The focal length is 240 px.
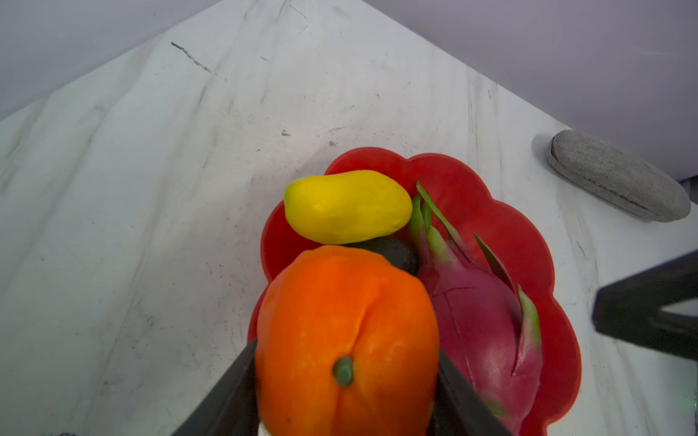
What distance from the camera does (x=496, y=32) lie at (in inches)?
15.57

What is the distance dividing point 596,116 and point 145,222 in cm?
62.4

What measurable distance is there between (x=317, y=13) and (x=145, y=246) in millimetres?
384

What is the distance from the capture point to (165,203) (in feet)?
0.792

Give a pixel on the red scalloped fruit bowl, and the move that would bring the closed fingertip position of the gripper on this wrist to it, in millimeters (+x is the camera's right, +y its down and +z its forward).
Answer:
(528, 241), offset (167, -28, 128)

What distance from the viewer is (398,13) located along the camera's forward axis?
1.519ft

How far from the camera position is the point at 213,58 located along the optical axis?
31.9cm

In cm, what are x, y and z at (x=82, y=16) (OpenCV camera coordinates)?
(-30.1, -21.2, 27.8)

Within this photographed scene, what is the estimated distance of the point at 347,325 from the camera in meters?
0.070

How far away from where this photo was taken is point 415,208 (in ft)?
0.773

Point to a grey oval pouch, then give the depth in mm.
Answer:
(619, 175), 285 mm

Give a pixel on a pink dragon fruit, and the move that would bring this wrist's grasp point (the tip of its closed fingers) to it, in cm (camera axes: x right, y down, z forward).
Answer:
(480, 325), offset (8.4, 1.3, 5.7)

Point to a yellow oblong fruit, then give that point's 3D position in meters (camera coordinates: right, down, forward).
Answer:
(347, 205), at (0.001, -0.006, 0.175)

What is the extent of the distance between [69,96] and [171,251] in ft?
0.718

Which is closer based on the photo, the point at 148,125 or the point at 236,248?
the point at 236,248

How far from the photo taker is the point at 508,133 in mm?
340

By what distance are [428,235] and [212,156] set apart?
0.237 m

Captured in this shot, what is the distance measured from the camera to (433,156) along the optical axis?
23.9 centimetres

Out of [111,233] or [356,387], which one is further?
[111,233]

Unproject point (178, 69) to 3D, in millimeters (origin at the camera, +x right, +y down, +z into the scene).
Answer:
(-209, -170, 305)

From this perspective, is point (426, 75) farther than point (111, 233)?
Yes
